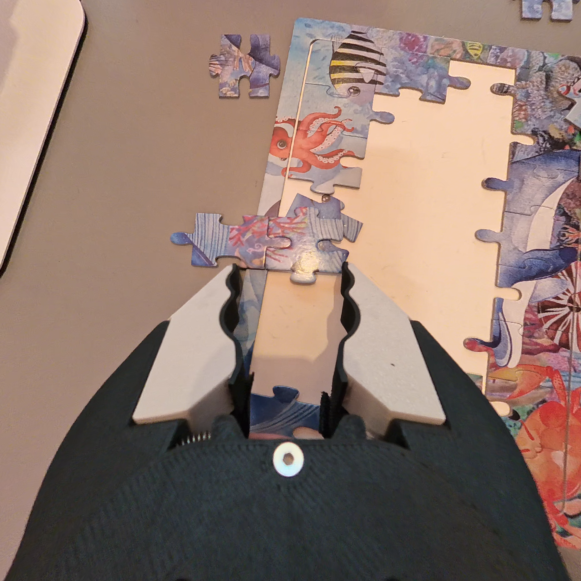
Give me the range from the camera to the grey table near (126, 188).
Roughly 15.9cm

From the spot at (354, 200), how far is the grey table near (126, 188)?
Roughly 14.9cm

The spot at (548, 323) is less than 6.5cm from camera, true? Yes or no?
No

